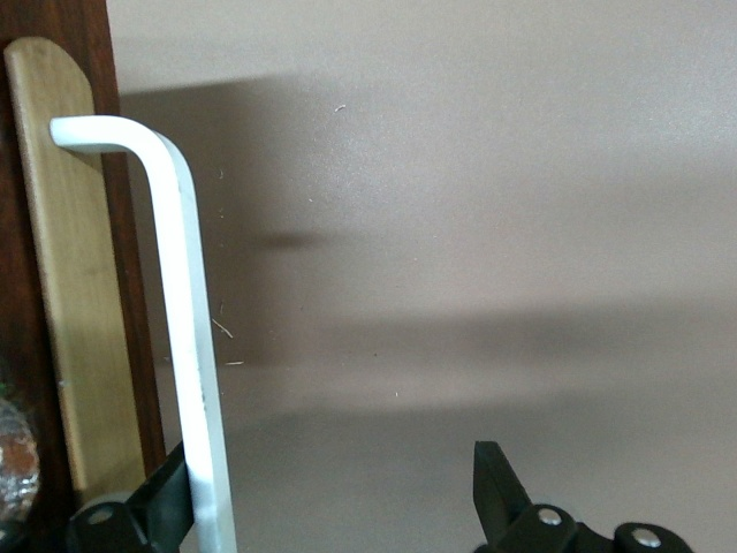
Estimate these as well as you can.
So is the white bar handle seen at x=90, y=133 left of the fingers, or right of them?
left
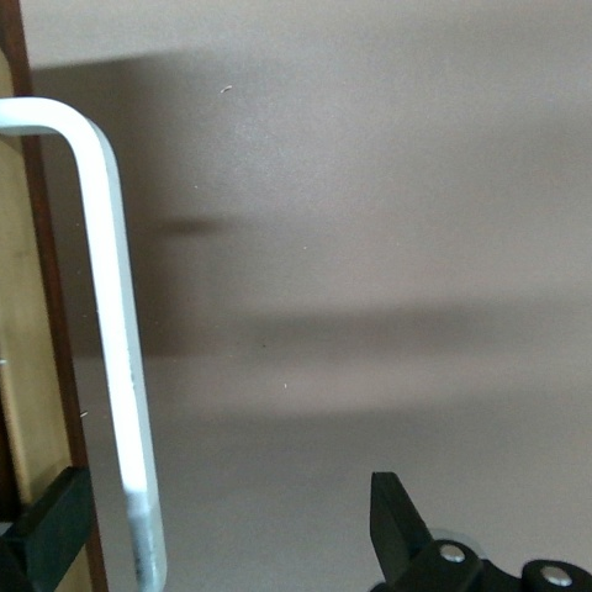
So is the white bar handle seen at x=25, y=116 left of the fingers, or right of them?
left
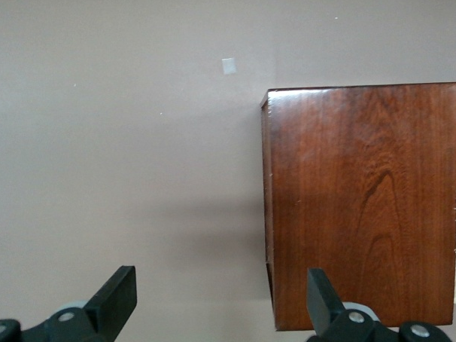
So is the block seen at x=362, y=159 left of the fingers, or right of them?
right
